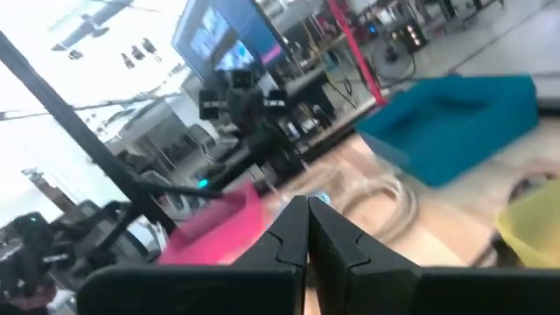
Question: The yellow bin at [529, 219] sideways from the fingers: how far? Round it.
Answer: right 0.19 meters

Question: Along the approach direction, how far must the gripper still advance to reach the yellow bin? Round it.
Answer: around 0.10 meters

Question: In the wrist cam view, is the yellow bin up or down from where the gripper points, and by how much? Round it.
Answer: down 0.07 meters

